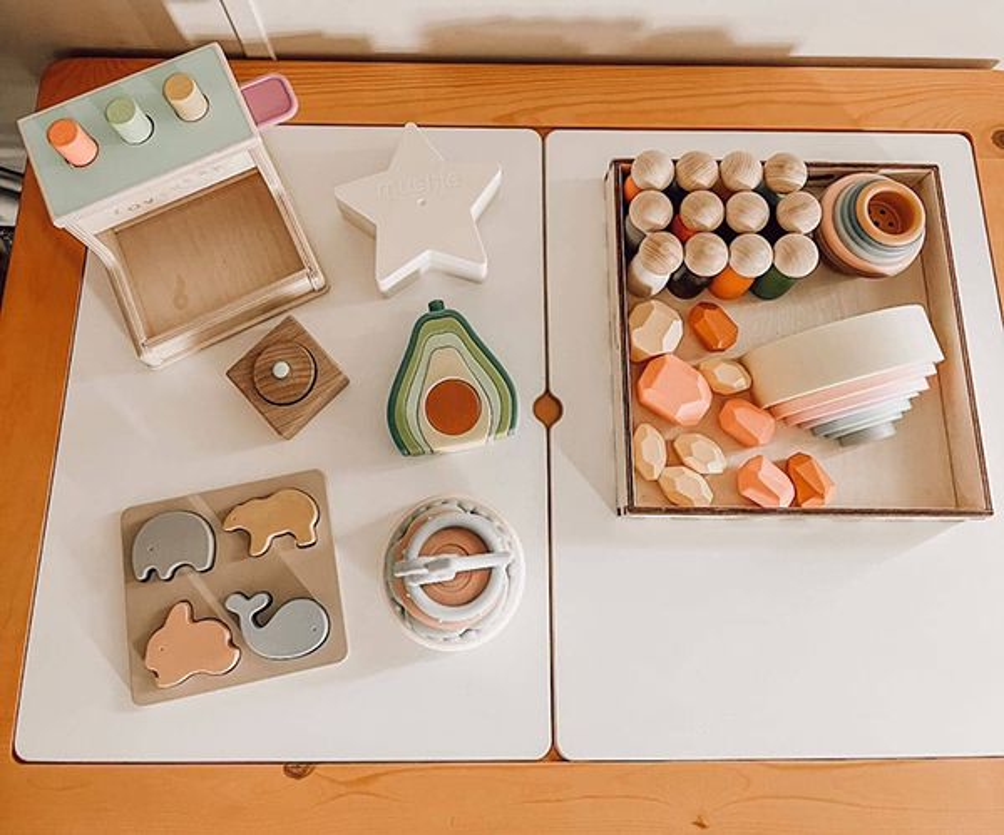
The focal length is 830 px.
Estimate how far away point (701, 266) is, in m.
0.738
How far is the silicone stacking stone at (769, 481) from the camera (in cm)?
75.0
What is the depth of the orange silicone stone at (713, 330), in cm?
79.1
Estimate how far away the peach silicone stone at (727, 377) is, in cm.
77.6
